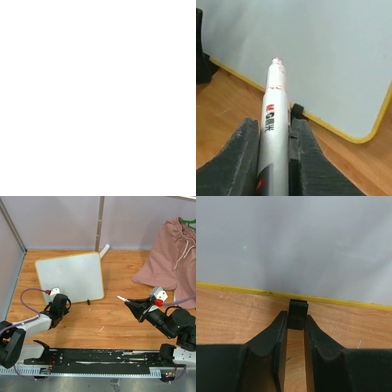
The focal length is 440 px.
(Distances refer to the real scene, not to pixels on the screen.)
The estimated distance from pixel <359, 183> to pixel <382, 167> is 3.4 centimeters.
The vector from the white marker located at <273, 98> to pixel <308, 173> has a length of 5.9 centimeters.
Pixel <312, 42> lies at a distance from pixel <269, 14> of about 6.7 centimeters.
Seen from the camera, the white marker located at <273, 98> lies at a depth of 15.3 centimeters.
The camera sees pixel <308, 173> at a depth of 9.7 centimeters.
